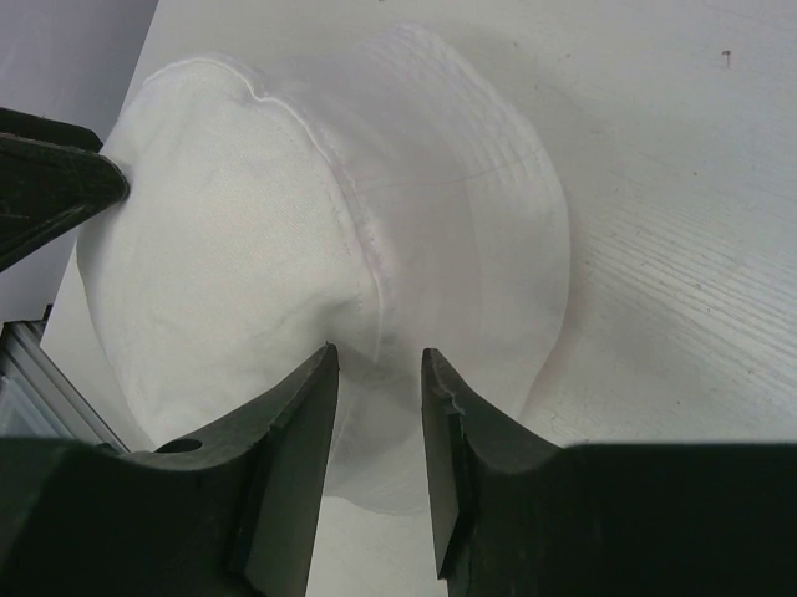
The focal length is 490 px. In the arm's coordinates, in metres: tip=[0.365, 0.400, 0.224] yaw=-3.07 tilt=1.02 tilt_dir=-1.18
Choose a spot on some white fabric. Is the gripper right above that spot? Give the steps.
White fabric: at (358, 199)
Spot straight below the gripper: (378, 360)
Gap right in the image ≈ -0.001 m
Gap up in the image ≈ 0.047 m
Image right, in the arm's axes = (cos(yaw), sin(yaw)) = (cos(-3.07), sin(-3.07)) = (-0.997, -0.072)
Image up, in the arm's axes = (-sin(yaw), cos(yaw)) = (0.072, -0.997)
Move = gap right × image right + gap up × image up = -0.001 × (-0.997, -0.072) + 0.047 × (0.072, -0.997) = (0.004, -0.047) m
Goal = tip + move = (0.365, 0.400) + (0.004, -0.047) = (0.369, 0.353) m
Distance to move = √(0.004² + (-0.047)²) = 0.047 m
Lined up (within 0.02 m)? 0.047 ≥ 0.02, so no
